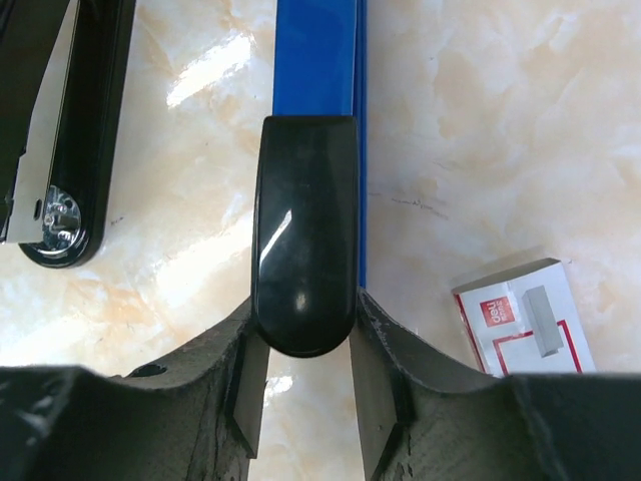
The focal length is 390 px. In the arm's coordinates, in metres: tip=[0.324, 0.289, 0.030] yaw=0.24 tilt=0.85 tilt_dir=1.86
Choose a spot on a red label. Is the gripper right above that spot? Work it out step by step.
Red label: at (497, 311)
Where the gripper would land: (310, 297)
Offset right in the image: about 0.070 m
Offset up in the image: about -0.005 m
Image right, in the arm's axes = (cos(yaw), sin(yaw)) = (cos(0.24), sin(0.24)) = (0.971, 0.238)
Image up, in the arm's axes = (-sin(yaw), cos(yaw)) = (-0.238, 0.971)
Move = offset right * image right + offset up * image up = 0.070 * (0.971, 0.238) + (-0.005) * (-0.238, 0.971) = (0.069, 0.012) m
Goal = tip + move = (0.324, 0.289) + (0.069, 0.012) = (0.393, 0.301) m
Length of the move = sqrt(0.069^2 + 0.012^2) = 0.070 m
Lined up (within 0.02 m)? 0.070 >= 0.02, so no
